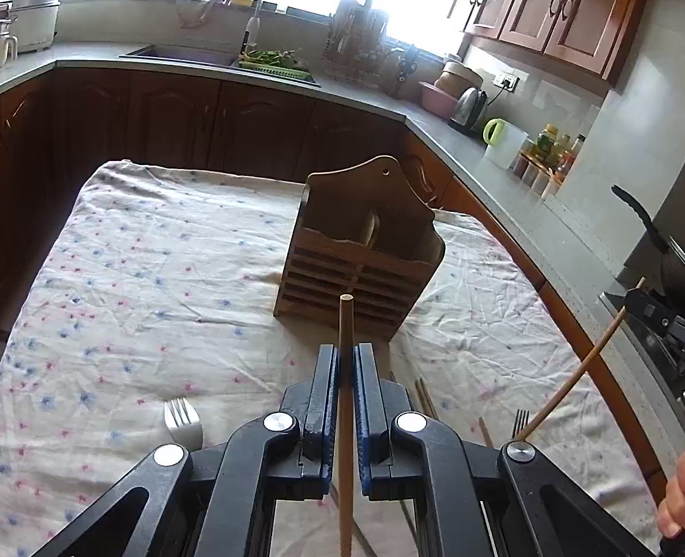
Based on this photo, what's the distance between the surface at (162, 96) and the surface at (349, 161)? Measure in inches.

Around 30.5in

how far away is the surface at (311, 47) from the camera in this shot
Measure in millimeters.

Around 1456mm

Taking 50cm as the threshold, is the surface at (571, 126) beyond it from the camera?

Yes

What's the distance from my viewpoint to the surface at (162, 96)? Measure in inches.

Around 41.0in

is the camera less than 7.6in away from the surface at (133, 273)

No

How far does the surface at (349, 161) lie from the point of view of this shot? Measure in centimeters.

Around 137.5cm

